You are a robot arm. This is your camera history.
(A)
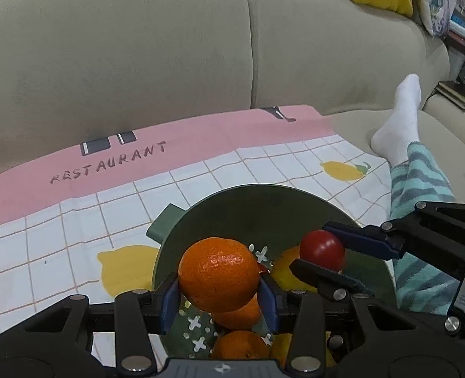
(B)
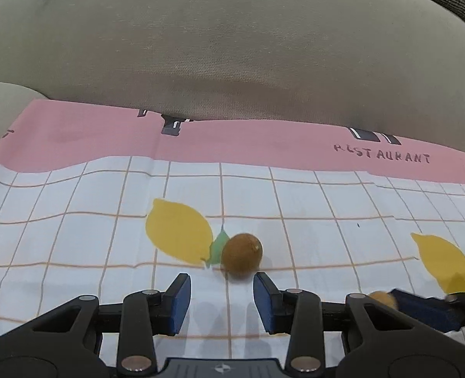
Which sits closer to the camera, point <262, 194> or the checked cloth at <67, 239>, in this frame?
Pretty sure it's the checked cloth at <67, 239>.
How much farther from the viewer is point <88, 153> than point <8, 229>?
7.0 centimetres, approximately.
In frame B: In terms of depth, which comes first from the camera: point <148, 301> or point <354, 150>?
Should be point <148, 301>.
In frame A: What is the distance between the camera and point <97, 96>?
It's roughly 37.7 centimetres from the lens.
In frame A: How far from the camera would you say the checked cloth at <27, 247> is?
The depth is 24.8 centimetres.
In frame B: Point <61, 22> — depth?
The depth is 31.3 centimetres.
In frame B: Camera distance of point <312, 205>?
I'd say 24.7 centimetres.
